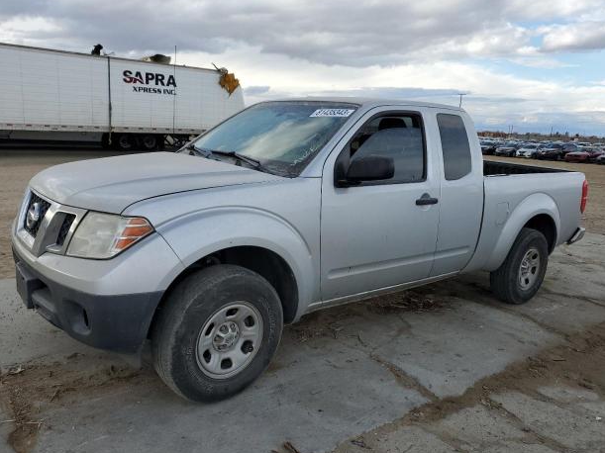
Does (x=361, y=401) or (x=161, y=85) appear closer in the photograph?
(x=361, y=401)

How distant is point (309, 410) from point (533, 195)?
3.17 m

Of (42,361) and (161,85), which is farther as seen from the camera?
(161,85)

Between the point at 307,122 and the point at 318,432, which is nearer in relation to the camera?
the point at 318,432

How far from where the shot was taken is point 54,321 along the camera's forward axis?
2.92 meters

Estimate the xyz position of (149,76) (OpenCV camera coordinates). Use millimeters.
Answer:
(-5890, -5757, 20452)

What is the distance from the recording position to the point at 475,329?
456 cm

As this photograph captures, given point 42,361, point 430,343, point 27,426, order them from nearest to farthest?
point 27,426 → point 42,361 → point 430,343

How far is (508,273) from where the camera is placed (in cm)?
502

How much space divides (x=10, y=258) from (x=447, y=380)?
471 centimetres

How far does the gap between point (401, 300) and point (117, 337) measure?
3.09m

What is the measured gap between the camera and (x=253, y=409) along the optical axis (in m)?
3.11

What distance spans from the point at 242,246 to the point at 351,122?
122 cm

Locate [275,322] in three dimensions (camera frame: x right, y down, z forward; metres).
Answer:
(-0.16, 0.59, 3.26)

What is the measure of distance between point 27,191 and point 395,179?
2.56m

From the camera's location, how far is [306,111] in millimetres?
4025

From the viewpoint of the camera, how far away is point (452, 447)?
9.34 ft

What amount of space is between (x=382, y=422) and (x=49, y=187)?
2.41 m

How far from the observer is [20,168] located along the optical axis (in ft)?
48.4

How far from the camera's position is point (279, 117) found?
162 inches

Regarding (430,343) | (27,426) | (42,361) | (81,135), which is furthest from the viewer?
(81,135)

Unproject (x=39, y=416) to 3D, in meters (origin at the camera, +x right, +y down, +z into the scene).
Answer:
(-1.44, 1.04, 2.92)

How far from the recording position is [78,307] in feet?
9.08
